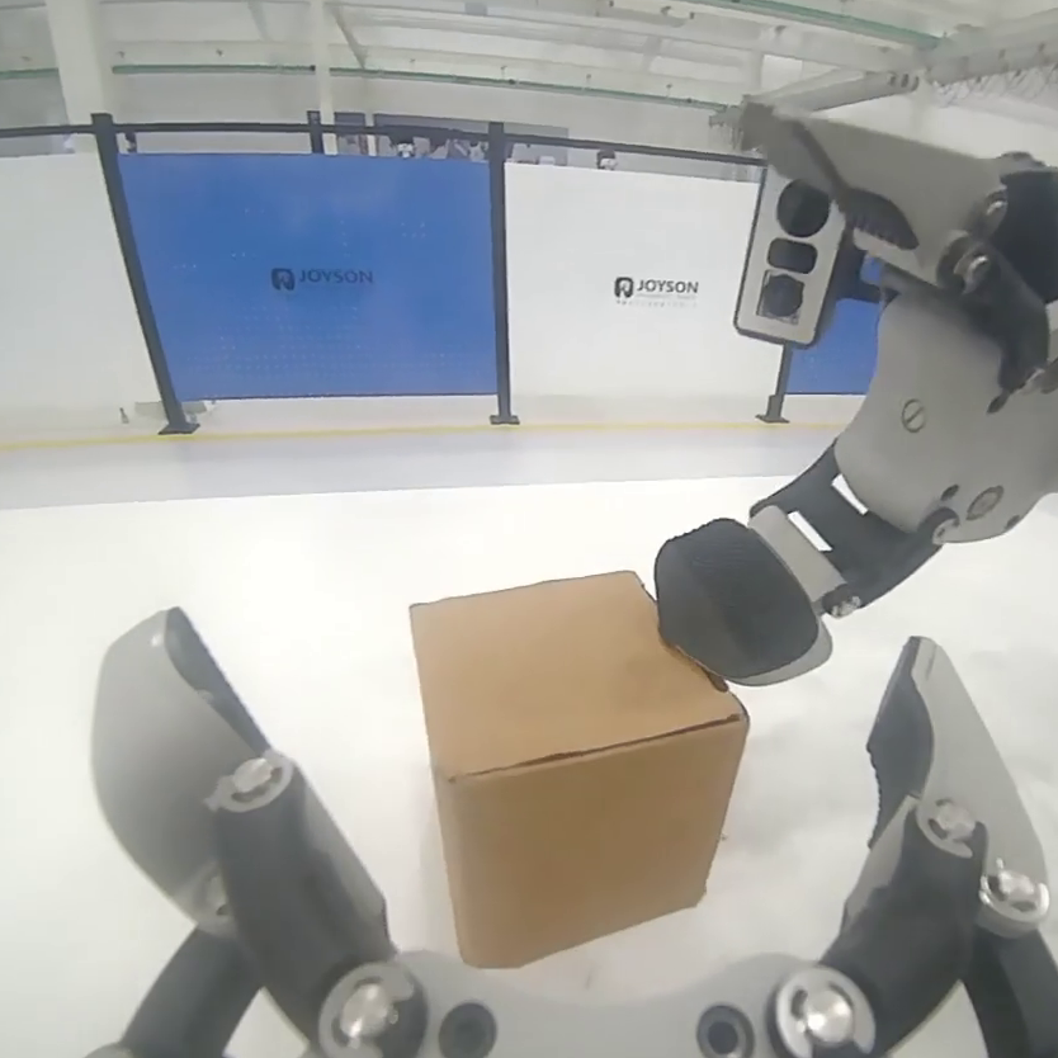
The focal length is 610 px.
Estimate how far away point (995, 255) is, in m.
0.117
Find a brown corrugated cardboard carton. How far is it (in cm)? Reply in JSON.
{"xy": [582, 752], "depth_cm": 14.3}
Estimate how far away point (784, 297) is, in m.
0.218
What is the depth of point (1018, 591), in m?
0.404
